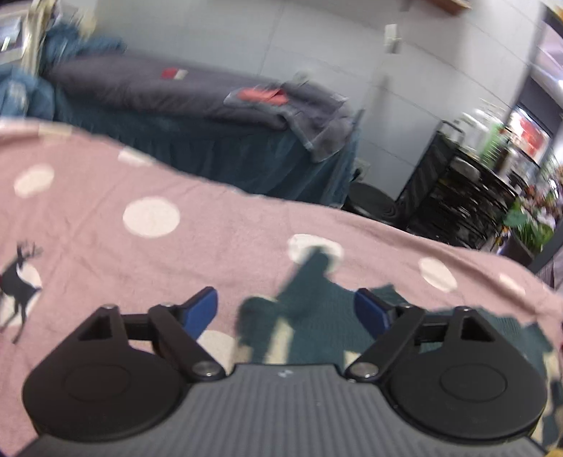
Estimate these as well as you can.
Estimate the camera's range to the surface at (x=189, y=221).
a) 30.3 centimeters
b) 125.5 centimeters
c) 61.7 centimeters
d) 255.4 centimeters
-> a
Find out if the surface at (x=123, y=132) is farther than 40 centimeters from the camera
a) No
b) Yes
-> b
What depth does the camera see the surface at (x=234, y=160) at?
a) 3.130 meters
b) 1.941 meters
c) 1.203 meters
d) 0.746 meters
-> d
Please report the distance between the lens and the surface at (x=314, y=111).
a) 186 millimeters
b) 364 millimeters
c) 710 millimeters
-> c
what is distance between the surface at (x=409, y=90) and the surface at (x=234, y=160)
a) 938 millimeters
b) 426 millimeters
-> a
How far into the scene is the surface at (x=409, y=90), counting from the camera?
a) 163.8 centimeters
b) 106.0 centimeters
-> b
